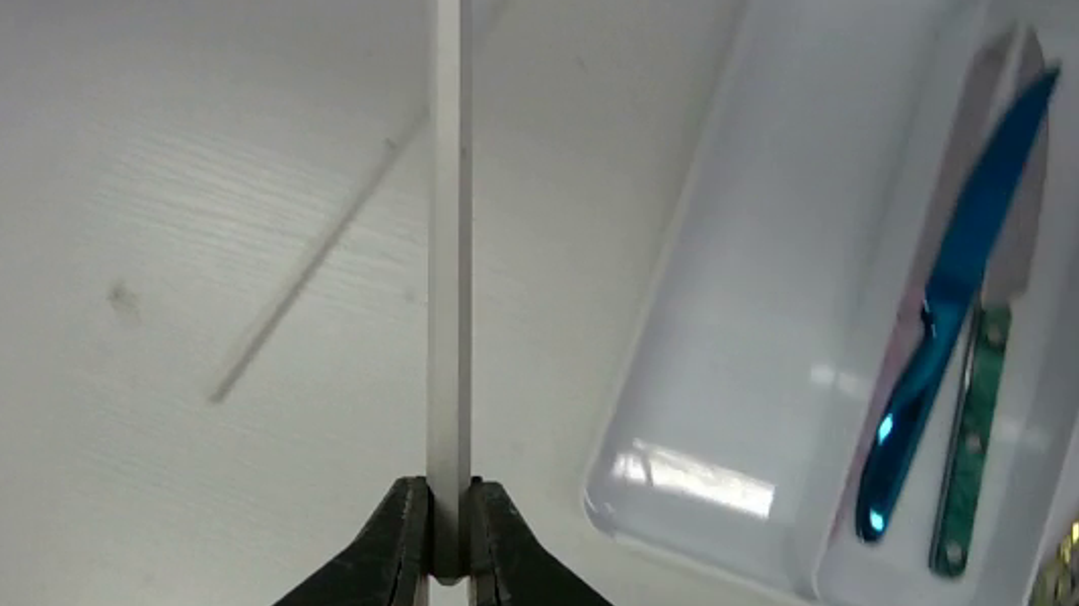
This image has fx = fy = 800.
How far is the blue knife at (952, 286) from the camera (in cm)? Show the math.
Real size ≈ 20.1 cm
Opposite edges: (860, 534), (1028, 84)
Size in pixels = √((1028 − 860)² + (534 − 84)²) = 480 px
Depth = focal length × real size ÷ size in pixels = 800 × 20.1 ÷ 480 = 33.5 cm
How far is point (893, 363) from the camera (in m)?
0.33
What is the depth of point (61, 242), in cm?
38.7
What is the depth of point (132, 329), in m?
0.38
